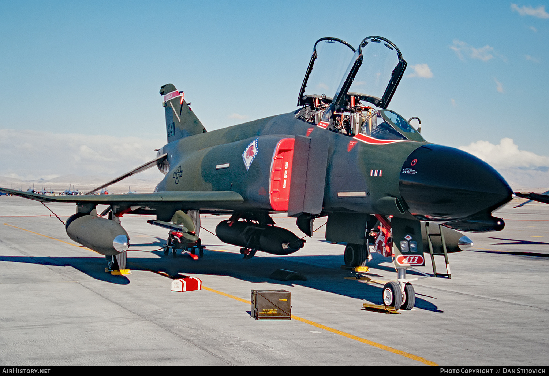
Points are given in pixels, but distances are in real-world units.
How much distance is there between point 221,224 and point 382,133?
626 centimetres

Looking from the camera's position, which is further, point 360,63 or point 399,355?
point 360,63

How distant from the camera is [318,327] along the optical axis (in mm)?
6855

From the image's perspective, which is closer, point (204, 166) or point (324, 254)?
point (204, 166)

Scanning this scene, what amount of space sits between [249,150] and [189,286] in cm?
325

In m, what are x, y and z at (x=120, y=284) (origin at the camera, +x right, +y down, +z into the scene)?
(-3.27, 2.05, 10.22)

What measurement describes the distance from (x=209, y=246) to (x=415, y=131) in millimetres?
12584

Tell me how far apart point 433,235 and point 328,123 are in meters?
4.59

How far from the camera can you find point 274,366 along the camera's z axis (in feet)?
16.4

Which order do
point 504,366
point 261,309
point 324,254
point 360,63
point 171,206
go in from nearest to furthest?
point 504,366 < point 261,309 < point 360,63 < point 171,206 < point 324,254

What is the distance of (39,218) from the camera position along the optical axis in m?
34.3

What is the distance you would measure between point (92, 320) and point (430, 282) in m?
7.90

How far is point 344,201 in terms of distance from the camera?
29.5ft

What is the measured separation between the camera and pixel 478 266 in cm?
1462

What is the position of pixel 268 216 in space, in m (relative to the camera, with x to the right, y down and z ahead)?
(-0.16, 0.77, 13.19)

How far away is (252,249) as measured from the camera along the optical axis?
13312 mm

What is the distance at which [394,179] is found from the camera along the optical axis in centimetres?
793

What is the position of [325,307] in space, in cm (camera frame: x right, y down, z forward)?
(88, 206, 828)

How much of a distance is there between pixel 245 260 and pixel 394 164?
8.37 metres

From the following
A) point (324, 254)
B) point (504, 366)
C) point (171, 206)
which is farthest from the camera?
point (324, 254)

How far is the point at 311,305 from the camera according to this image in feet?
27.8

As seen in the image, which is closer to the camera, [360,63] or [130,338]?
[130,338]

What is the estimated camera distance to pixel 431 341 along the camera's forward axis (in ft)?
20.5
